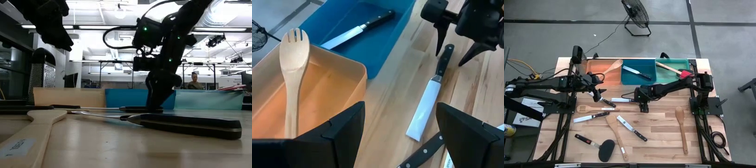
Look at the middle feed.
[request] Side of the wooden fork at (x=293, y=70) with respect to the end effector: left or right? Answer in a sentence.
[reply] To center on the wooden fork at (x=293, y=70), the arm must translate left.
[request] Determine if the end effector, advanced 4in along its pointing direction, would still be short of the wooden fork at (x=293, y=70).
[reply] Yes.
